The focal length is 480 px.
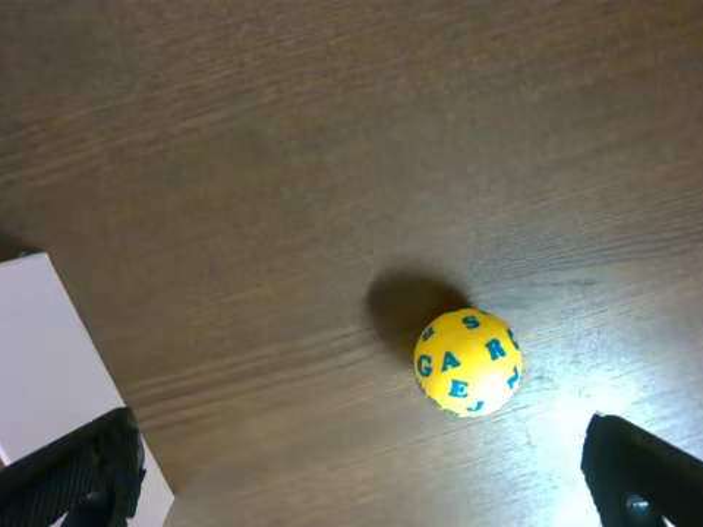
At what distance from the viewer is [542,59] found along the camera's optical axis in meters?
0.299

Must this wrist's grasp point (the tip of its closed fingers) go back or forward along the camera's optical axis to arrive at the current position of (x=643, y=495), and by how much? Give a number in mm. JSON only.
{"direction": "back", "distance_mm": 19}

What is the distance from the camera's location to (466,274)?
0.318 metres

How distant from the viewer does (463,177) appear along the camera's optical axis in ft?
1.010

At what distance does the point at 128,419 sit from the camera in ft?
0.303

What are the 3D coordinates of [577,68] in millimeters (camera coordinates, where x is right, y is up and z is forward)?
(147, 127, 301)

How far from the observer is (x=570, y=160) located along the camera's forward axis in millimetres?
311

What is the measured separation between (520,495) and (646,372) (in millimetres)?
130

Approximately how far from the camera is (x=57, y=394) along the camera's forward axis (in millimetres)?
257

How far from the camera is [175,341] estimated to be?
1.025 ft

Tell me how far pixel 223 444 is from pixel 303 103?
23.2 centimetres

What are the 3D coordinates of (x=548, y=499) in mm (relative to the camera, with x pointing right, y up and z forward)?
(149, -179, 351)

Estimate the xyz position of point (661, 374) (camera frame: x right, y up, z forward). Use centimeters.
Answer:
(23.0, -8.2, 34.1)

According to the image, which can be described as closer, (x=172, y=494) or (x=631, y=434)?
(x=631, y=434)

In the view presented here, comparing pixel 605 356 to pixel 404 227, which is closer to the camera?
pixel 404 227

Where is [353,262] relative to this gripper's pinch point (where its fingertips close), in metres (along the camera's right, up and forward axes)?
(-0.002, 0.035, 0.217)

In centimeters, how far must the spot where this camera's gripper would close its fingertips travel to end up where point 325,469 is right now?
26.4

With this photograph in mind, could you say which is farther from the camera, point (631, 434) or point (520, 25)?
point (520, 25)

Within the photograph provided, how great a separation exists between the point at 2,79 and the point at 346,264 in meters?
0.229

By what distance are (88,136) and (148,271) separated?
0.088 meters

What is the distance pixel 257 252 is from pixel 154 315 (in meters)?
0.077

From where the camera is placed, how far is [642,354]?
0.337 metres

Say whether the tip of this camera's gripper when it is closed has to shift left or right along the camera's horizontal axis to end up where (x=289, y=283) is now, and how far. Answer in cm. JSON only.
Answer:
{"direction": "left", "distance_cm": 4.3}

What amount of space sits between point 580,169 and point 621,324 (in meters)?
0.116

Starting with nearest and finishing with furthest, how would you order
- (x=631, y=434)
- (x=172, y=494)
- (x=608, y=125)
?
1. (x=631, y=434)
2. (x=608, y=125)
3. (x=172, y=494)

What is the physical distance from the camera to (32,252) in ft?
0.975

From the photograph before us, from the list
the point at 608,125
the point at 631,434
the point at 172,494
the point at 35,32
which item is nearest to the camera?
the point at 631,434
